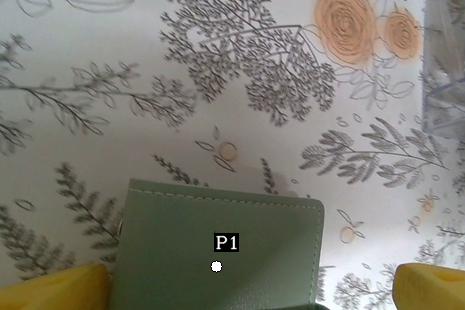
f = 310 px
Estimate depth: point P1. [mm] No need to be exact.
99
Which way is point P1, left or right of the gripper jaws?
left
